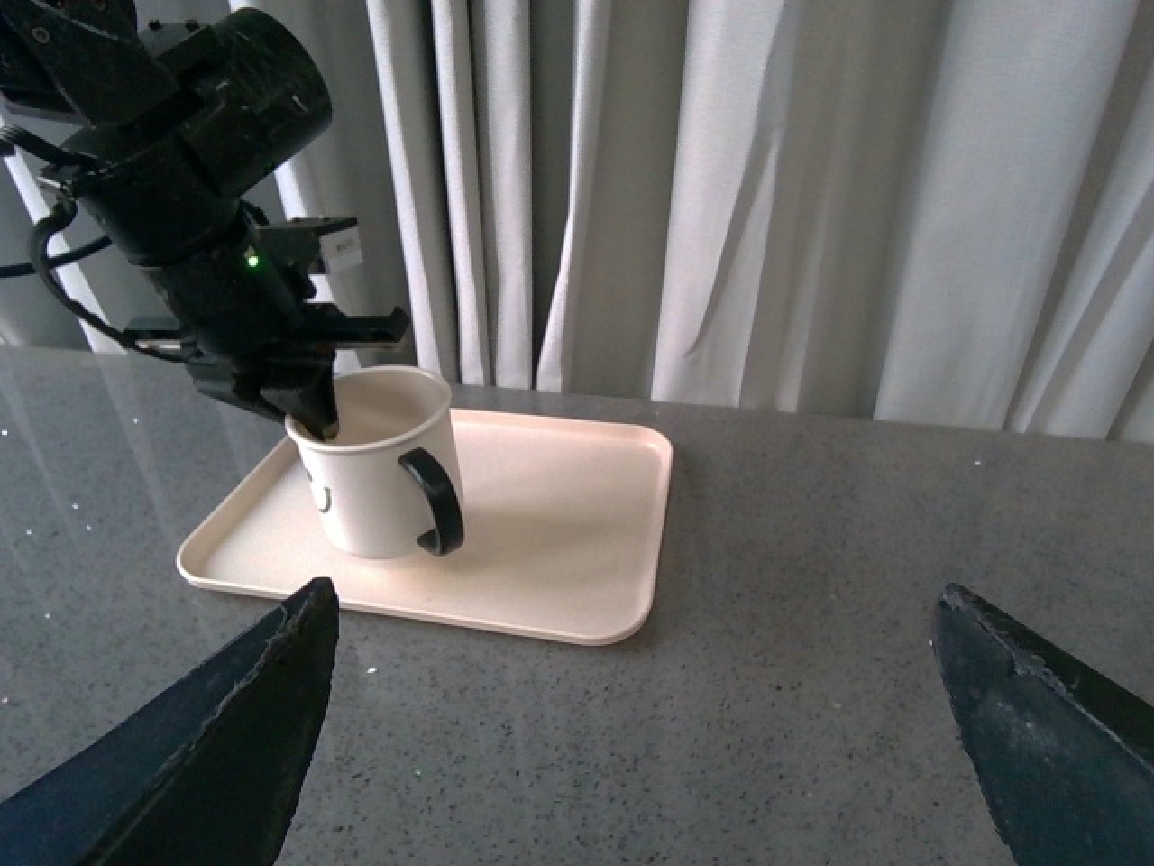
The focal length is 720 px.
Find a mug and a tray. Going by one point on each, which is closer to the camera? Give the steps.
Mug: pixel (386, 477), depth ≈ 38.8 cm
Tray: pixel (554, 563), depth ≈ 46.2 cm
Compare the depths: 38.8 < 46.2
Answer: mug
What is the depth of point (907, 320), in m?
0.555
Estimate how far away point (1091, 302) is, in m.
0.502
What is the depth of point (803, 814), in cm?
32.3
